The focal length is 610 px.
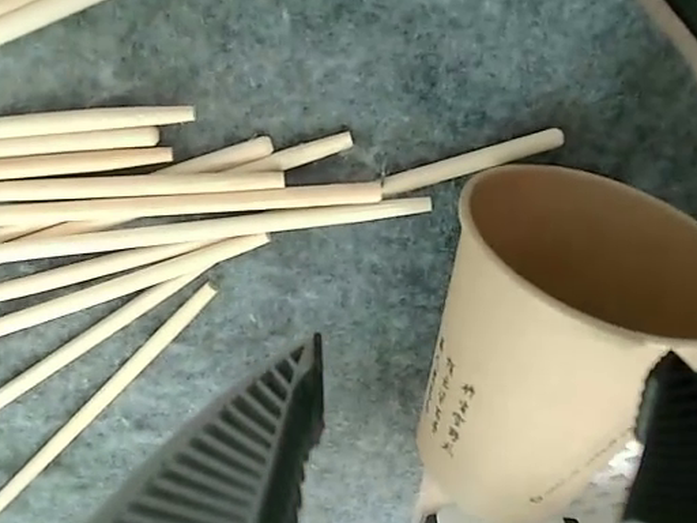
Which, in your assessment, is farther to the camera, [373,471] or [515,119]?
[373,471]

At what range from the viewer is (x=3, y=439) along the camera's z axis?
228 millimetres

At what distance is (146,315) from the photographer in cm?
20.2

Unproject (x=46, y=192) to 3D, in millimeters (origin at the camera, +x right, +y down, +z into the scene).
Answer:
(-83, -19, 173)

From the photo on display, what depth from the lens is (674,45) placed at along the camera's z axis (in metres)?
0.163

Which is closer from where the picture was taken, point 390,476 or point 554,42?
point 554,42

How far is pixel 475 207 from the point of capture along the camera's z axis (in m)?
0.154

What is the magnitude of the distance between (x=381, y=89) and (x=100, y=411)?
5.78 inches

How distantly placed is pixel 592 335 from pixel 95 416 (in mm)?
173

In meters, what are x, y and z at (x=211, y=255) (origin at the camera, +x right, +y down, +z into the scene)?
(-0.040, -0.002, 0.183)

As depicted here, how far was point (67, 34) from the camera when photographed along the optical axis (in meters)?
0.160

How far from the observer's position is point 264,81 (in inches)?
6.53

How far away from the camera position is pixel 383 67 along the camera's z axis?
165mm

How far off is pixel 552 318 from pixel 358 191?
6.9 centimetres

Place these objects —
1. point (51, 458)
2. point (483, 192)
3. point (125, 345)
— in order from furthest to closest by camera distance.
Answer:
1. point (51, 458)
2. point (125, 345)
3. point (483, 192)

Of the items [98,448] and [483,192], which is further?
[98,448]

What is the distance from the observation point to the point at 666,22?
16.1cm

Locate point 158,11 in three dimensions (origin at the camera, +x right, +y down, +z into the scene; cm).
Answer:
(-4.8, -6.3, 15.8)

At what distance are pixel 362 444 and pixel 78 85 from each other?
0.508 ft

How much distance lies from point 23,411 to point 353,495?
0.125 m

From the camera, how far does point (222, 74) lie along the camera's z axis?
0.542 ft

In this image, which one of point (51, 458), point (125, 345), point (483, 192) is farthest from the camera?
point (51, 458)

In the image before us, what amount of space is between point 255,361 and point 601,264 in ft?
0.380
